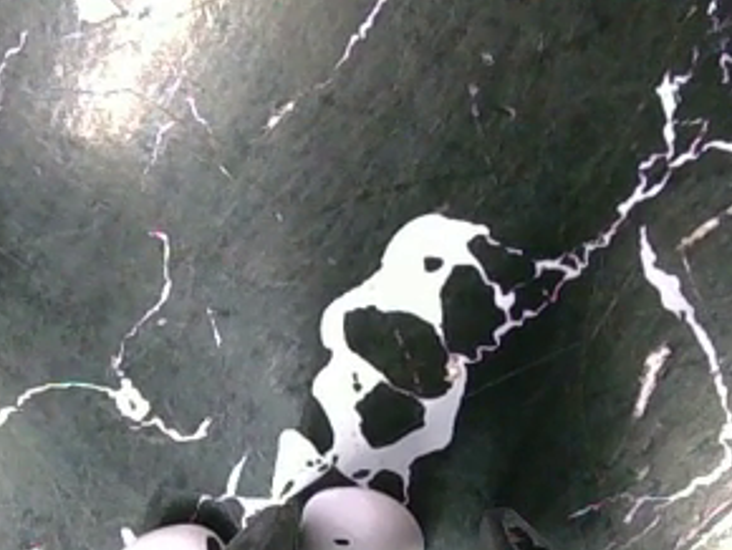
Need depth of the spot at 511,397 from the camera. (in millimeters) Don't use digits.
One hundred forty-one millimetres.
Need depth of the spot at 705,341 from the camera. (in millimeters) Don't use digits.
One hundred thirty-four millimetres.
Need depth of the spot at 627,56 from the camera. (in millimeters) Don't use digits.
One hundred twenty-six millimetres.
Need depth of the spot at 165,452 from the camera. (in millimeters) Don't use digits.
One hundred fifty-four millimetres.
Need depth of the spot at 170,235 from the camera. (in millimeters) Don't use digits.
One hundred forty-four millimetres.
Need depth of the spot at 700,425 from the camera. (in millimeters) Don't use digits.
One hundred thirty-seven millimetres.
